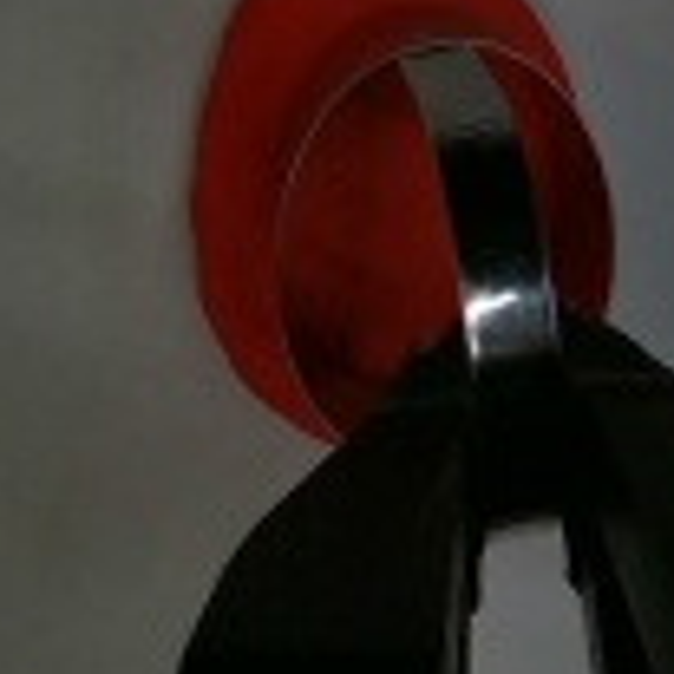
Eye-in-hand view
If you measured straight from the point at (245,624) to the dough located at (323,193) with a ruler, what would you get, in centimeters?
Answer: 11.8cm.
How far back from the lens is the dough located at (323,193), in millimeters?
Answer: 191mm.
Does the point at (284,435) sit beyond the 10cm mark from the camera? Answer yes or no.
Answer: Yes.
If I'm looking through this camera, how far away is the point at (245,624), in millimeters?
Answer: 79mm.
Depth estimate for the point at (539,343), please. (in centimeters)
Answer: 11.3cm.
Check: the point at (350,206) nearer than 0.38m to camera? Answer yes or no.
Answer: Yes.
